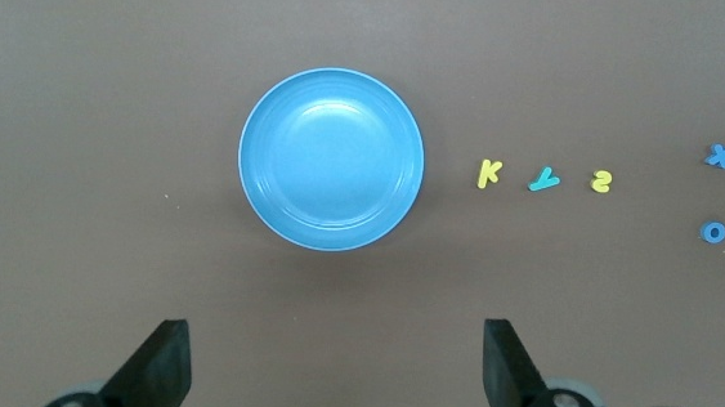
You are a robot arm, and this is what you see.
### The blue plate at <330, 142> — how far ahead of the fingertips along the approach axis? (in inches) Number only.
15.3

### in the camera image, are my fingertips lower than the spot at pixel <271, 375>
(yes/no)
no

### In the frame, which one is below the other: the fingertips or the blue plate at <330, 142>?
the fingertips

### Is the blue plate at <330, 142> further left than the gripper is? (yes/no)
yes

